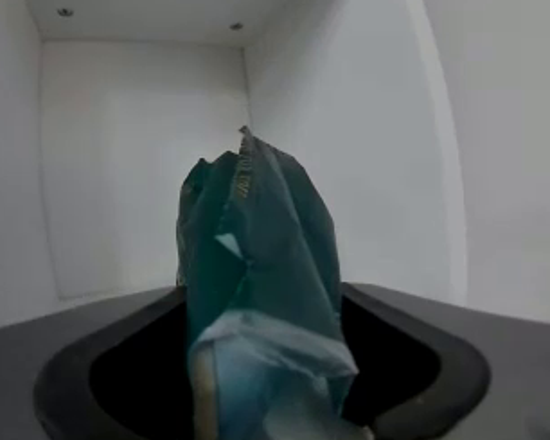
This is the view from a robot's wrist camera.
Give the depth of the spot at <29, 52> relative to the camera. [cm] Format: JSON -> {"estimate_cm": 17.9}
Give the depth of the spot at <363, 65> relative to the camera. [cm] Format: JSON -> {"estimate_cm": 18.8}
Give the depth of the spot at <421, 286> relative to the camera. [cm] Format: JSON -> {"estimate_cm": 20.4}
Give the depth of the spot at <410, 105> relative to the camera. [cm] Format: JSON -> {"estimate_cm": 17.2}
